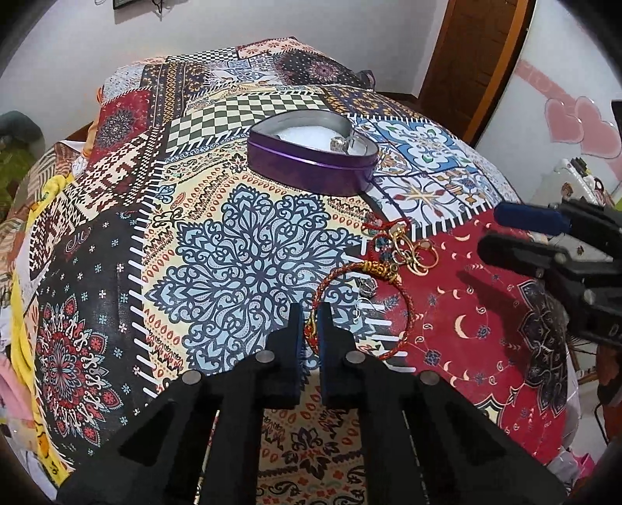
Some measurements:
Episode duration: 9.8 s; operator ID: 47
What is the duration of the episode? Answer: The episode lasts 9.8 s.
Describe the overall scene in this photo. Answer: Black gripper jaws reach over a surface covered with a colourful patchwork-patterned cloth in a room with pale walls. An open container and some jewellery-like items, including a red and gold bangle, rest on the cloth. A brown door and pink wall decorations are visible in the background.
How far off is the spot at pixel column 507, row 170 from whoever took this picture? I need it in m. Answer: 0.807 m
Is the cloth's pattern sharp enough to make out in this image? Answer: Yes, the cloth's pattern is clear and easy to make out.
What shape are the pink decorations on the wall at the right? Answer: Hearts
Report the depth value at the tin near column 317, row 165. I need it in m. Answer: 0.155 m
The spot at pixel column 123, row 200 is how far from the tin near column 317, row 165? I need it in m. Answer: 0.165 m
